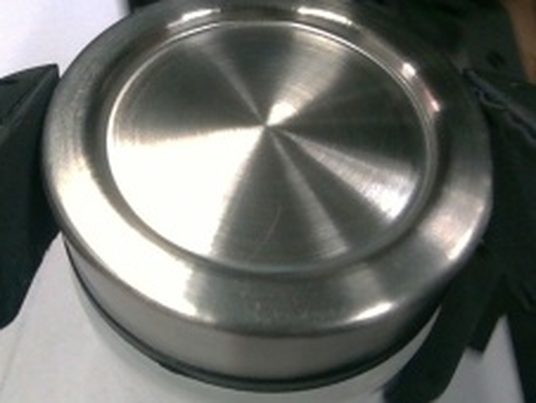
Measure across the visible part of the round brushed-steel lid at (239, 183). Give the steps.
Actual span ~ 7.0 cm
Edges: (48, 183), (489, 183)
Span in the image = 489 - 48 = 441 px
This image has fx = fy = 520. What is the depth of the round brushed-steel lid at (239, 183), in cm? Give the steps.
Depth = focal length * actual span / span in the image = 520 * 7.0 / 441 = 8.3 cm
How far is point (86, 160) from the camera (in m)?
0.083
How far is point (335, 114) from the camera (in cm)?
8.9
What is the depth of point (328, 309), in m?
0.071
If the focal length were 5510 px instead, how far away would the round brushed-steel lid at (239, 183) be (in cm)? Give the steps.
Depth = focal length * actual span / span in the image = 5510 * 7.0 / 441 = 87.5 cm
